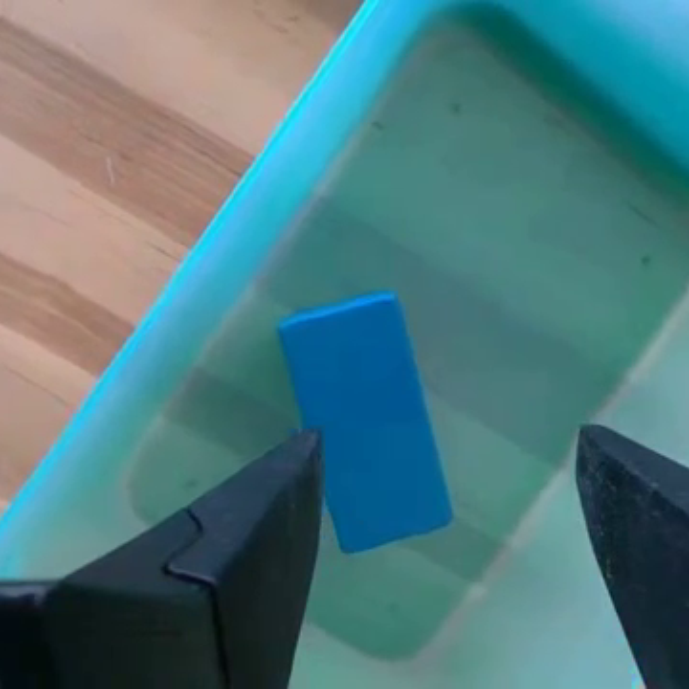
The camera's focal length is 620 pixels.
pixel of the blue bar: 362,422
